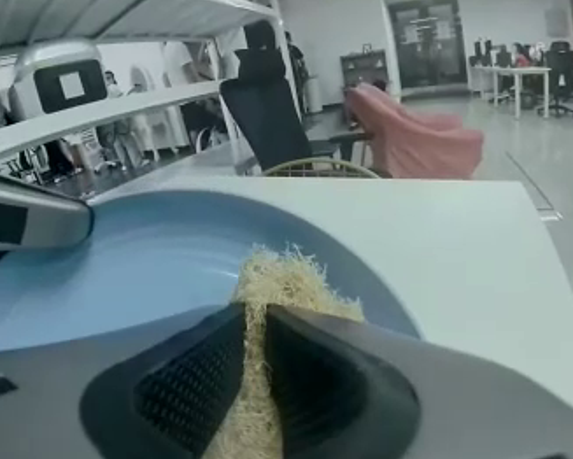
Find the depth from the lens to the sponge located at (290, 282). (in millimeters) I'd estimate 125 mm.
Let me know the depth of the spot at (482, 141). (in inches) It's 44.0 in away.
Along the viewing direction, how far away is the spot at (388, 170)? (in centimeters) It's roughly 138.0 cm from the lens.
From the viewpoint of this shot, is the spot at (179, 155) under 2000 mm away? No
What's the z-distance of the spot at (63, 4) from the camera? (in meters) Somewhere near 0.513 m.
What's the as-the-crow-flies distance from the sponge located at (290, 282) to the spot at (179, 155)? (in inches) Just about 165.0 in.
